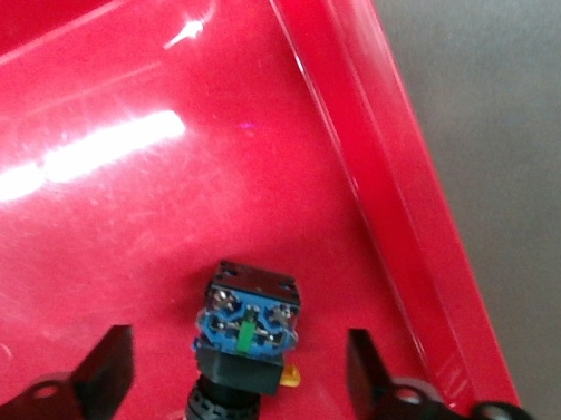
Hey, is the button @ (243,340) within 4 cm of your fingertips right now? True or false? True.
